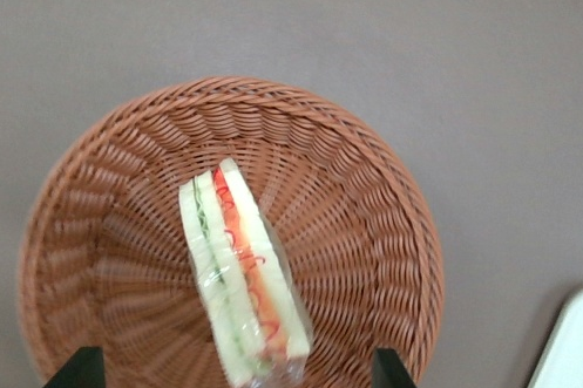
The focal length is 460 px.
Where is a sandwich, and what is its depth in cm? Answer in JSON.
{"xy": [243, 280], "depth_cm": 26.5}
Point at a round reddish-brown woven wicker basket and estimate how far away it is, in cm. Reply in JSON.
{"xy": [366, 204], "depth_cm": 34.1}
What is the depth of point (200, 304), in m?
0.352
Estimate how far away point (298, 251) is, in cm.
34.8
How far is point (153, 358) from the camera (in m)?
0.356
